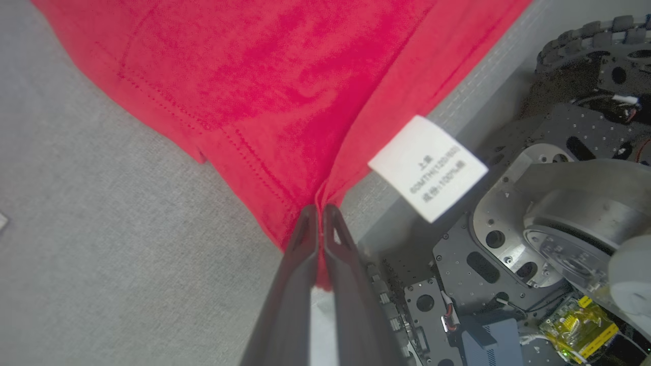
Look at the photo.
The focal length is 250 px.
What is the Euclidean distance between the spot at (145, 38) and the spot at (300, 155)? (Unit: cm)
Around 8.9 centimeters
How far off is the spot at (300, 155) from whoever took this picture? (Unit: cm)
Around 12.3 centimeters
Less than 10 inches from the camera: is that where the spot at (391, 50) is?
Yes
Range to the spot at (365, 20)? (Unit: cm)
Around 11.8 centimeters
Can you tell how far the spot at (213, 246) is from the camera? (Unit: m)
Around 0.136 meters
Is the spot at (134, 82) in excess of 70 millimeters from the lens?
Yes
